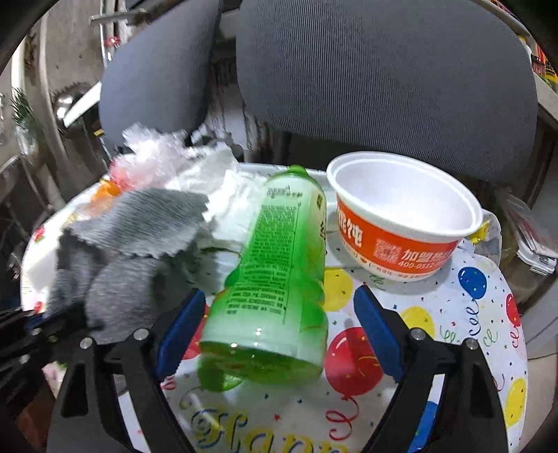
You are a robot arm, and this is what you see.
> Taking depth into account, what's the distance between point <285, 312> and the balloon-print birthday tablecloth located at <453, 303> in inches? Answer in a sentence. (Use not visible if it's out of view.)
My estimate is 6.5 in.
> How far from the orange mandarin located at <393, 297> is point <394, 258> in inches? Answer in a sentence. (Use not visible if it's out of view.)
not visible
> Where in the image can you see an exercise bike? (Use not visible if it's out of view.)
not visible
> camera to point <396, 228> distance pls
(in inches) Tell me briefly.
Estimated at 4.6 in.
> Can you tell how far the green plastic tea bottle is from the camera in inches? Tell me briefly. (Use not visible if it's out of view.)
4.2 in, roughly.
